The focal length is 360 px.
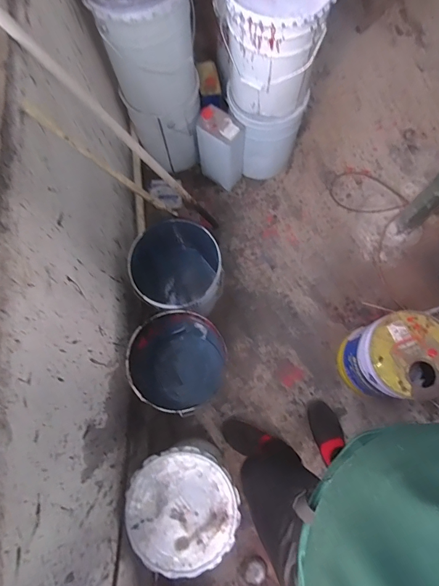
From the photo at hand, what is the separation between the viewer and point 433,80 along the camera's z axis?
67.50 inches

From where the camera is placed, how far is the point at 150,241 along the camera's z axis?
1209 millimetres

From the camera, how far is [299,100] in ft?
4.12

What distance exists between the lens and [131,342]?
3.502 feet

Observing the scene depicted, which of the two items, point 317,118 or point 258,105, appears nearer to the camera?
point 258,105

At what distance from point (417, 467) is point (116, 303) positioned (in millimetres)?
983

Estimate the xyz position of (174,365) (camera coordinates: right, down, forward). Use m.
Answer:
(-0.160, 0.259, 1.302)

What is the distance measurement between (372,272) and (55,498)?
1.30 meters

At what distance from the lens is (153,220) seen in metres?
1.50

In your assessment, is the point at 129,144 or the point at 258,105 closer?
the point at 129,144

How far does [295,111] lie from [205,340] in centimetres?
87.8

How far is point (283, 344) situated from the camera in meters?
1.41

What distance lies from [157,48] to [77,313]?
783 mm

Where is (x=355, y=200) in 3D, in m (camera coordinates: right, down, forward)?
(0.579, -0.393, 1.554)

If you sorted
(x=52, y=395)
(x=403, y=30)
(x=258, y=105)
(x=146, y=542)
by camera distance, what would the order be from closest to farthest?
(x=52, y=395)
(x=146, y=542)
(x=258, y=105)
(x=403, y=30)

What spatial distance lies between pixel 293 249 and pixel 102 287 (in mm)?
808

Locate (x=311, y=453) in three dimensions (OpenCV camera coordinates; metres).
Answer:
(0.326, 0.569, 1.292)

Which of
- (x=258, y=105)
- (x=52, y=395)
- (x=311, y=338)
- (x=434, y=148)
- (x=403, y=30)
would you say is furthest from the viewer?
(x=403, y=30)

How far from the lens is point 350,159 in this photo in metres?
1.63

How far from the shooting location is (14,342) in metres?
0.58

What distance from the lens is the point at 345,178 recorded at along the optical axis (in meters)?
1.60

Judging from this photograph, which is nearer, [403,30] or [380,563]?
[380,563]

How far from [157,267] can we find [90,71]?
0.65 m
